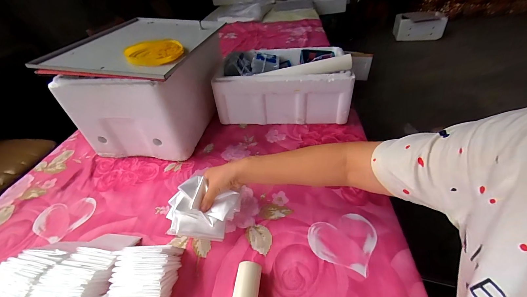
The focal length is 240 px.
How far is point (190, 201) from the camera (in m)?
0.418
